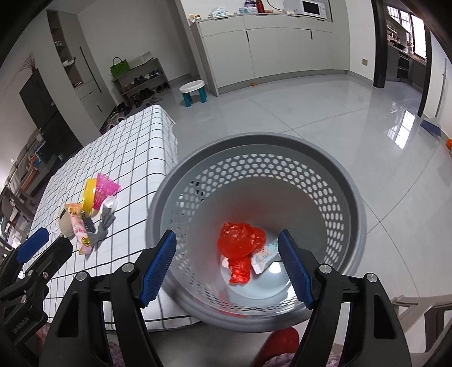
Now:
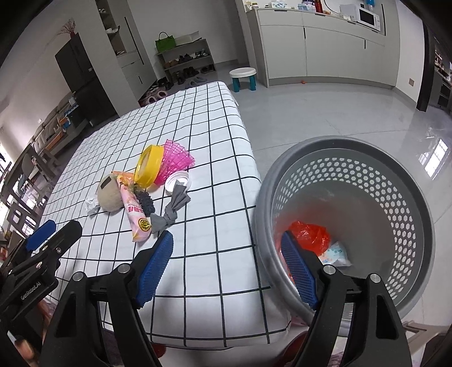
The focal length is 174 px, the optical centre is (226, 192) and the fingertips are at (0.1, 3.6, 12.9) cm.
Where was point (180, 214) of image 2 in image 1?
[109, 230]
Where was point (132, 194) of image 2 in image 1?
[80, 219]
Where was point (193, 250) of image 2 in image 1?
[116, 256]
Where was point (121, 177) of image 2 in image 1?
[70, 207]
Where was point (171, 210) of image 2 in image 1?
[102, 228]
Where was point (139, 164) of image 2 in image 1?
[83, 195]
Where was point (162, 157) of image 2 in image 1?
[96, 187]
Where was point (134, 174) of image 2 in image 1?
[81, 204]
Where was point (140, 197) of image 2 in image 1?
[85, 221]
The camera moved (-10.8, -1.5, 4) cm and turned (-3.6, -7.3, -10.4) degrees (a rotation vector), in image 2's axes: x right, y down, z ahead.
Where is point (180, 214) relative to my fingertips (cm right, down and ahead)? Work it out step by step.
In image 1: (109, 230)
Lens distortion: too large to triangulate
Depth by eye ≈ 22.2 cm
Right of the camera ≈ -6.1 cm
Down from the camera ≈ 2.9 cm
Offset = (right, down, depth) − fingertips = (-6.1, 2.9, 22.2) − (0.1, 3.6, 12.9) = (-6.2, -0.7, 9.3) cm
Between the fingers? no
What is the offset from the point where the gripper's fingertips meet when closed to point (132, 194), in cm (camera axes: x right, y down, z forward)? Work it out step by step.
In image 1: (80, 219)
Lens distortion: too large to triangulate
Depth by eye ≈ 22.8 cm
Right of the camera ≈ -13.7 cm
Down from the camera ≈ 0.2 cm
Offset = (right, down, depth) − fingertips = (-13.7, 0.2, 22.8) − (0.1, 3.6, 12.9) = (-13.8, -3.4, 9.9) cm
Between the fingers? no
